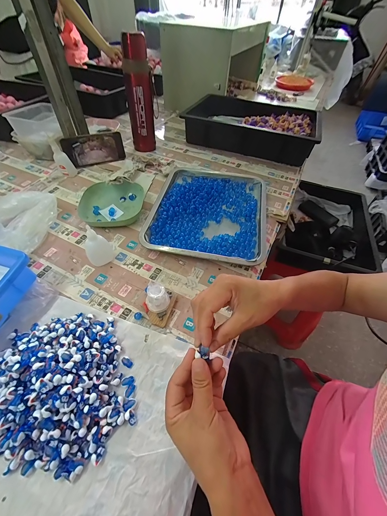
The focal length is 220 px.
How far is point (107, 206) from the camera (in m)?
0.496
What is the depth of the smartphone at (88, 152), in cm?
63.2
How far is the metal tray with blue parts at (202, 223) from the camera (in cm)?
53.0
